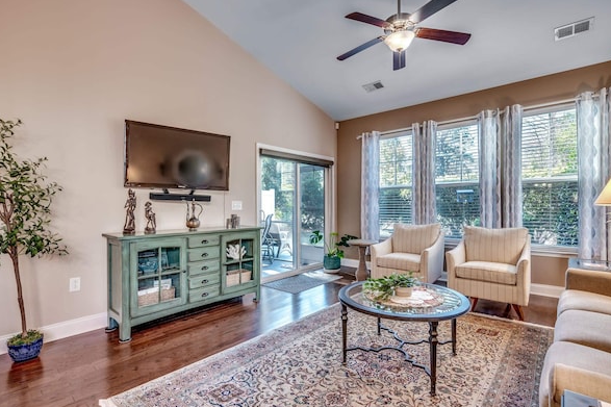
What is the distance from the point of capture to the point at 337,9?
329 cm

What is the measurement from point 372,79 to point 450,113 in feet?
4.19

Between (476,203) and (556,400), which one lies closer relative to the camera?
(556,400)

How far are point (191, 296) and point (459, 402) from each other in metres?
2.48

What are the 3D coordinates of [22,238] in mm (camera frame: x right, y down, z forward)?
(-2129, 266, 2399)

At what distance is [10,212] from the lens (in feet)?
7.87

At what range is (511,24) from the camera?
3.15 metres

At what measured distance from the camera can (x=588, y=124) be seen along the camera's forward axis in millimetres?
3554

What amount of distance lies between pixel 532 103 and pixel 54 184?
208 inches

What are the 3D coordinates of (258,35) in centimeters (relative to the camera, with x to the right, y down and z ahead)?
(-58, -208, 391)

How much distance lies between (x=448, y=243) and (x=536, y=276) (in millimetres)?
1105

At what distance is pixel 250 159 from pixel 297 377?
9.64ft

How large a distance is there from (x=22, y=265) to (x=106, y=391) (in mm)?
1440

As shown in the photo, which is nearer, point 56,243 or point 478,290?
point 56,243

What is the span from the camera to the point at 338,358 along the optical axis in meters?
2.37

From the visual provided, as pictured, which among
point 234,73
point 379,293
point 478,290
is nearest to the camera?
point 379,293

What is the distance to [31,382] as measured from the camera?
2.13 meters

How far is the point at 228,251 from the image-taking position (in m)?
3.62

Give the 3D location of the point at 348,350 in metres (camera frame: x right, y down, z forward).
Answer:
(0.33, 1.13, 2.46)

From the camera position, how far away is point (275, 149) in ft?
15.4

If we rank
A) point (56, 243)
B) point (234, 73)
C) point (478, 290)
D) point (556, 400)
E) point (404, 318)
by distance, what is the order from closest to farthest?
point (556, 400) → point (404, 318) → point (56, 243) → point (478, 290) → point (234, 73)

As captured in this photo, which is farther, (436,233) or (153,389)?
(436,233)

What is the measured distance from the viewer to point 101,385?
2.08m
